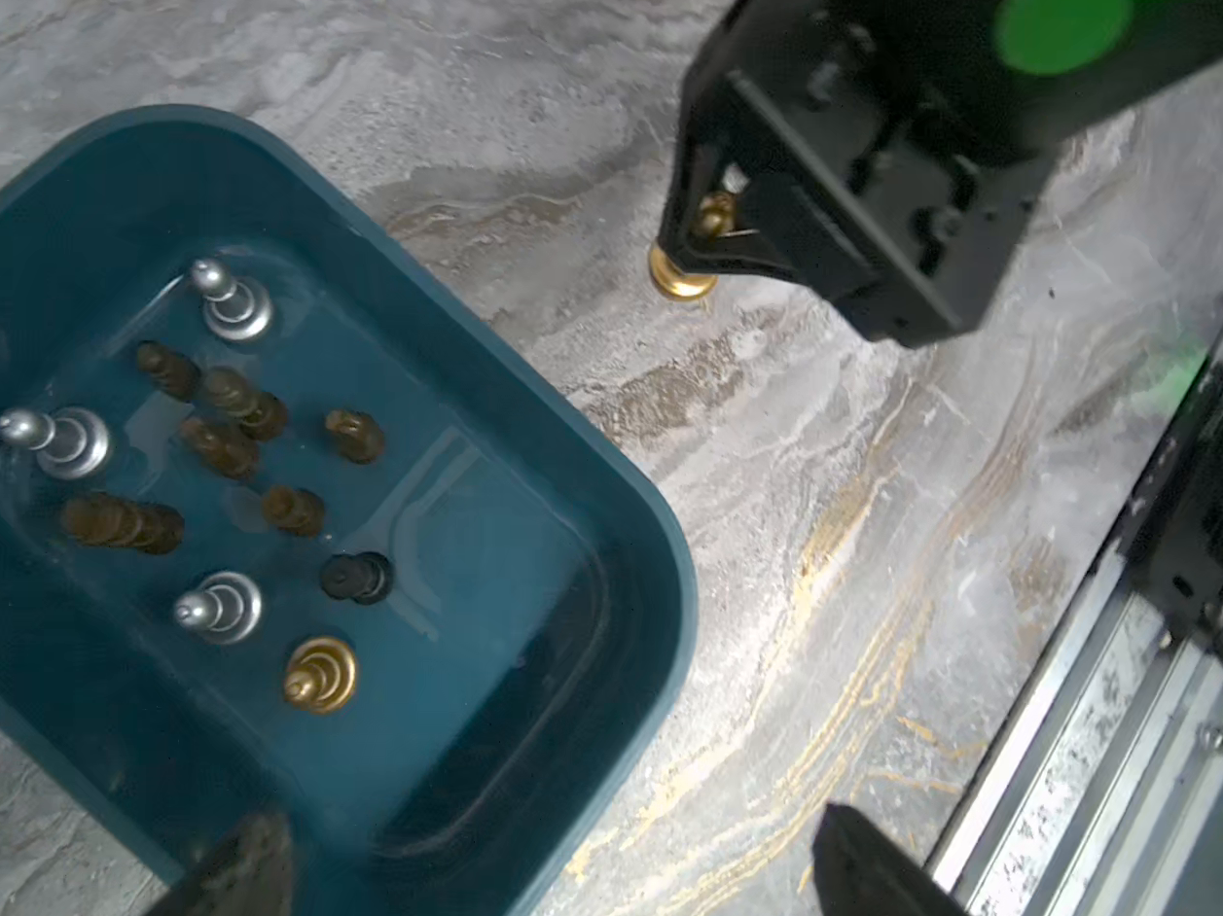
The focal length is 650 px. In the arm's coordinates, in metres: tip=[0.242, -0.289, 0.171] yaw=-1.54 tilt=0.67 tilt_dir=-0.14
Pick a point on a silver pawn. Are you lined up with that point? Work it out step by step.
Silver pawn: at (238, 311)
Where the gripper would land if it went straight down: (505, 702)
Error right in the image ≈ -0.101 m
Error up in the image ≈ 0.134 m
Image right, in the arm's axes = (cos(yaw), sin(yaw)) = (cos(-1.54), sin(-1.54)) = (0.031, -1.000)
Image up, in the arm's axes = (-sin(yaw), cos(yaw)) = (1.000, 0.031)
Move = error right × image right + error up × image up = -0.101 × (0.031, -1.000) + 0.134 × (1.000, 0.031) = (0.131, 0.105) m
New position = tip + move = (0.242, -0.289) + (0.131, 0.105) = (0.373, -0.184) m
Length of the move = √(0.131² + 0.105²) = 0.168 m
Lined up (within 0.02 m)? 0.168 ≥ 0.02, so no
